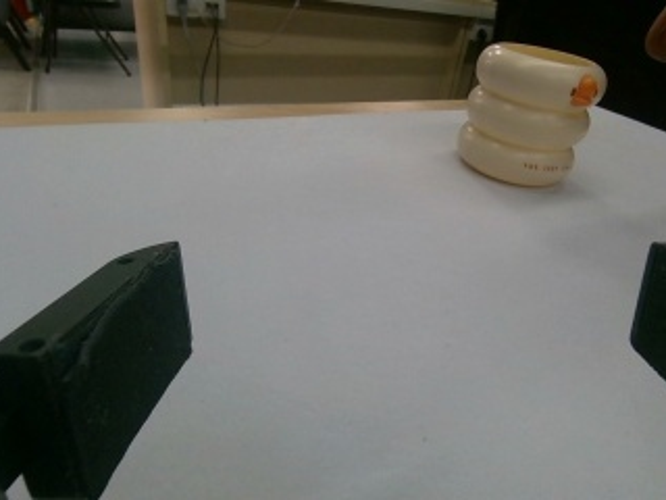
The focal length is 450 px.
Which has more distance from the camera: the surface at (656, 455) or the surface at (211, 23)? The surface at (211, 23)
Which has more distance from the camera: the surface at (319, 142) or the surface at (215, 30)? The surface at (215, 30)
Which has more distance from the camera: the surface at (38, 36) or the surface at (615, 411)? The surface at (38, 36)
